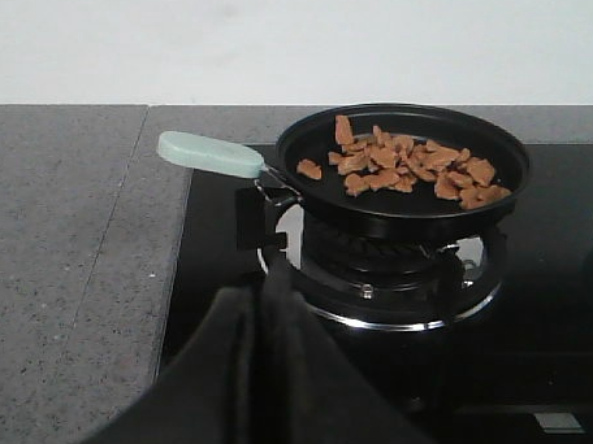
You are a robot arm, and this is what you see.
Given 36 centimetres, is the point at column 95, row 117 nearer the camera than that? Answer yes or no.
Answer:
no
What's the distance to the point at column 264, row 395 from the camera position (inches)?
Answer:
I'd say 3.8 inches.
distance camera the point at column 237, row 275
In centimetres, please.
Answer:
Looks like 45.3 centimetres.
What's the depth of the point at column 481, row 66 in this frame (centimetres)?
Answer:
I'd say 69.3 centimetres.
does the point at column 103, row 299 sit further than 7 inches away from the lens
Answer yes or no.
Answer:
yes
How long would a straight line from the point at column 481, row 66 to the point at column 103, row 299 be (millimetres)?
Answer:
About 475 millimetres apart.
